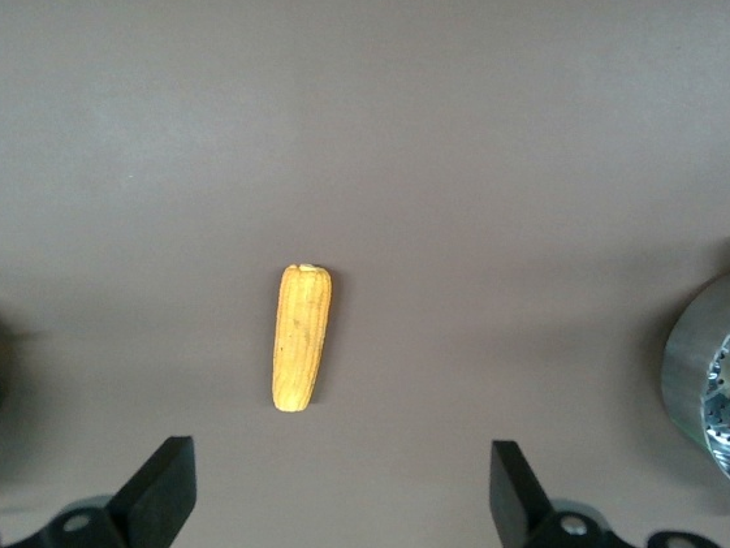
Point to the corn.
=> (301, 336)
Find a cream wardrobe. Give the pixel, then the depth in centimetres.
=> I don't see any cream wardrobe in this image.
